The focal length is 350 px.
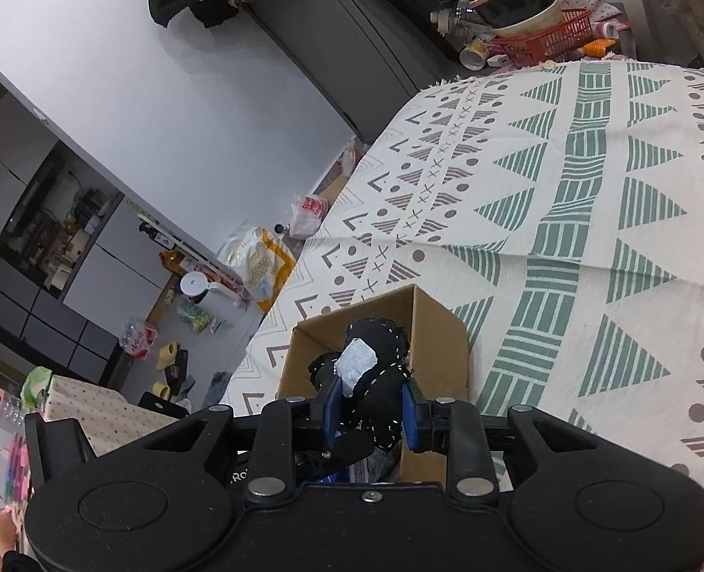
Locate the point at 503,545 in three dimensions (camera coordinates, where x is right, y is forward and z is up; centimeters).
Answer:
(2.2, 3.9, -3.9)

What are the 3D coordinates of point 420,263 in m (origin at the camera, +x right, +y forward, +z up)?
(0.079, 0.404, 0.026)

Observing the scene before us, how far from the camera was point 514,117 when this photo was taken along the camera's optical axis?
44.0 centimetres

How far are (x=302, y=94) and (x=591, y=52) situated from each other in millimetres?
1327

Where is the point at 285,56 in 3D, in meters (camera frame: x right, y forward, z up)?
(-0.317, 1.368, 1.052)

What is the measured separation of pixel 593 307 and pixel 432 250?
0.626 feet

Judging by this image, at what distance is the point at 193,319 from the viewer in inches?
67.01

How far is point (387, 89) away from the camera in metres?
1.328

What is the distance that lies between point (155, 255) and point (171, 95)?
4.630ft

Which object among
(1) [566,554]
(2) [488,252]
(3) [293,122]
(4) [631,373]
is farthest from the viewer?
(3) [293,122]

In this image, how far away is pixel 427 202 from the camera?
0.477 m

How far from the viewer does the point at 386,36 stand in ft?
3.492

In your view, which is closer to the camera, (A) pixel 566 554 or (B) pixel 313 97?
(A) pixel 566 554

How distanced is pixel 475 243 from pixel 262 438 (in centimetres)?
35.0

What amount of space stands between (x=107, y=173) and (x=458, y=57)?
122.5 centimetres

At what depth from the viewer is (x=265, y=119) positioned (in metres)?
1.383

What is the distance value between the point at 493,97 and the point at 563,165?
225 mm

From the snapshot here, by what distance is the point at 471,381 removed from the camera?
29.6 centimetres

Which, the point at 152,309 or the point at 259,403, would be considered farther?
the point at 152,309

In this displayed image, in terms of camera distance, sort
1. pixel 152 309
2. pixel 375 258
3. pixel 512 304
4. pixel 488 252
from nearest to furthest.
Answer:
pixel 512 304, pixel 488 252, pixel 375 258, pixel 152 309

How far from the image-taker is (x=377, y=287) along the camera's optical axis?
1.447 ft

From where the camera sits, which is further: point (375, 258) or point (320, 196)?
point (320, 196)

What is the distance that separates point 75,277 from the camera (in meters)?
1.858
